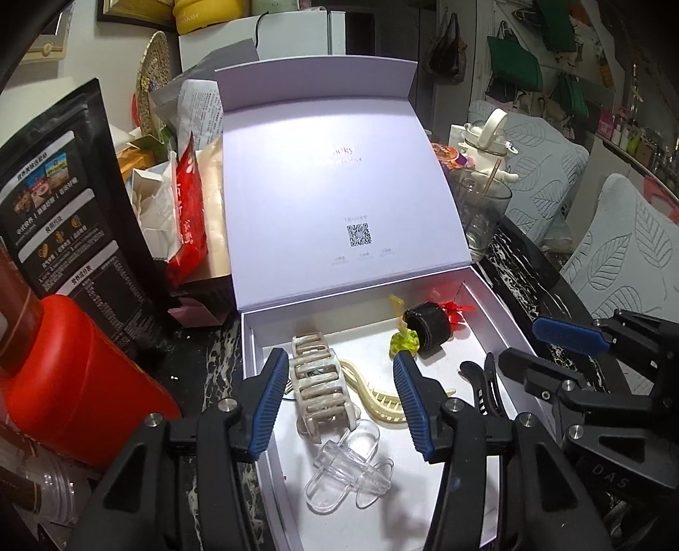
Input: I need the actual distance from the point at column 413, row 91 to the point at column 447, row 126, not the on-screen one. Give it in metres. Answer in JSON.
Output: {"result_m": 1.002}
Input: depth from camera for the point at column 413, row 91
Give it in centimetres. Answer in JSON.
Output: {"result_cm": 222.7}
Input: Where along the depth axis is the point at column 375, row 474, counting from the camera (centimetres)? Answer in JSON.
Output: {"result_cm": 15.6}
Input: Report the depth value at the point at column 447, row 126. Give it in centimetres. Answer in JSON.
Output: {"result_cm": 172.0}
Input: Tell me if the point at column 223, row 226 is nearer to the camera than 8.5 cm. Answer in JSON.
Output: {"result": false}
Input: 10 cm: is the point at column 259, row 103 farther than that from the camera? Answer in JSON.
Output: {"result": true}
